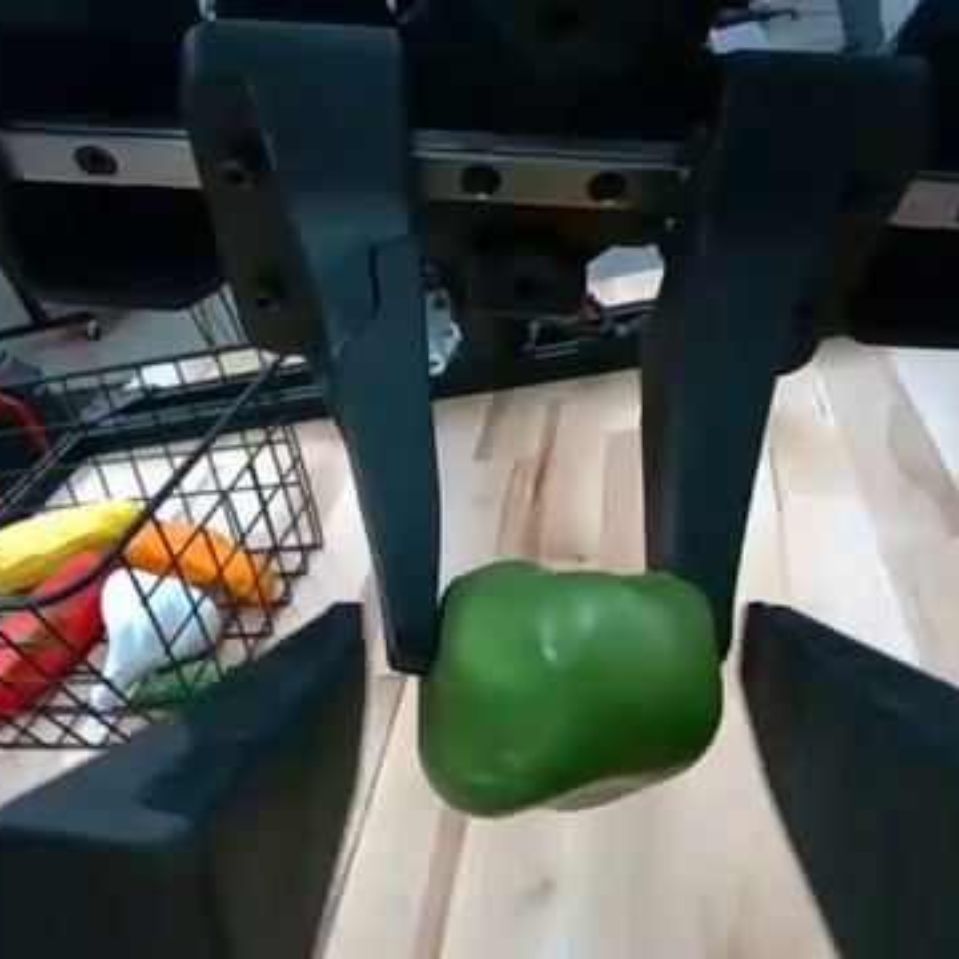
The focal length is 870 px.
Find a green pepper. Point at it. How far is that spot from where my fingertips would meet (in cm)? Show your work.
Where the fingertips would meet: pixel (559, 638), depth: about 11.0 cm
Green pepper: pixel (568, 691), depth: about 8.4 cm
Forward = object depth - fingertip depth = 8.4 - 11.0 = -2.6 cm
Right of the fingertips: about -0.1 cm
Down from the fingertips: about 0.1 cm
Distance = sqrt(forward^2 + right^2 + down^2) = sqrt((-2.6)^2 + (-0.1)^2 + 0.1^2) = 2.6 cm
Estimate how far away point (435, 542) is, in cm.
9.8
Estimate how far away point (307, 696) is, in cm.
8.0
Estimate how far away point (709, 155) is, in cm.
11.2
